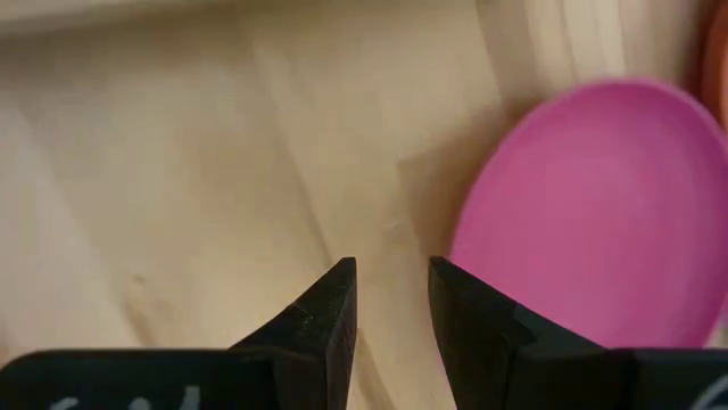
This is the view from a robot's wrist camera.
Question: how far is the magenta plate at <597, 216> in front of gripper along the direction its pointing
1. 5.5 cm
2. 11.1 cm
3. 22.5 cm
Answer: 2

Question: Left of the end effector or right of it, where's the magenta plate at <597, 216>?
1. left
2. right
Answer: 2

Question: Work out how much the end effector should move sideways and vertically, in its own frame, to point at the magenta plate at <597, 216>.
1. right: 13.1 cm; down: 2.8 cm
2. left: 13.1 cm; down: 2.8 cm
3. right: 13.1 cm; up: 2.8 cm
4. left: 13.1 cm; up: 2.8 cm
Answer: 1

